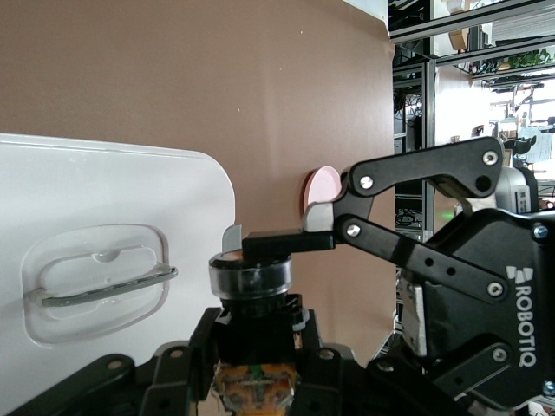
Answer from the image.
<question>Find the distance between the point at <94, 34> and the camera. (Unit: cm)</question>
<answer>roughly 40.9 cm</answer>
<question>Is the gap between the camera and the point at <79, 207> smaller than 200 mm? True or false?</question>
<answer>false</answer>
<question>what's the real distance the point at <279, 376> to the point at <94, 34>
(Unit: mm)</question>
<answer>roughly 458 mm</answer>
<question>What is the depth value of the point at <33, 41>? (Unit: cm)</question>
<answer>roughly 36.1 cm</answer>
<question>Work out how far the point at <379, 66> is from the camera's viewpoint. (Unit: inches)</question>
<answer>roughly 44.2 in</answer>
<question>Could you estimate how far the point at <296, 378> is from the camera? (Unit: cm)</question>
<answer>roughly 13.3 cm</answer>
